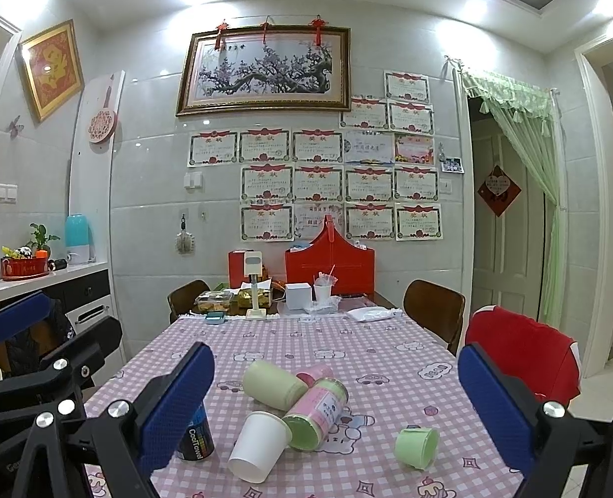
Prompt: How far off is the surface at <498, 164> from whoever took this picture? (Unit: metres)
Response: 2.15 metres

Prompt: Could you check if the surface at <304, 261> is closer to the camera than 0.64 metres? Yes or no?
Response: no

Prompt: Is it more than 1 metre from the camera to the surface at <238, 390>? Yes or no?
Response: no

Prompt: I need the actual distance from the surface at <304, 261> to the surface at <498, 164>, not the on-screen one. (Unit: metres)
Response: 1.92 metres

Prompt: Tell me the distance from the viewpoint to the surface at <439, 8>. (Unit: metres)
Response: 1.47 metres

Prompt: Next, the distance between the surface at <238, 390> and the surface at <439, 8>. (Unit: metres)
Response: 2.37 metres

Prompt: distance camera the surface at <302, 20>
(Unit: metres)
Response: 1.52 metres

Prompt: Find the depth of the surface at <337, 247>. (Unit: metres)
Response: 1.40 metres

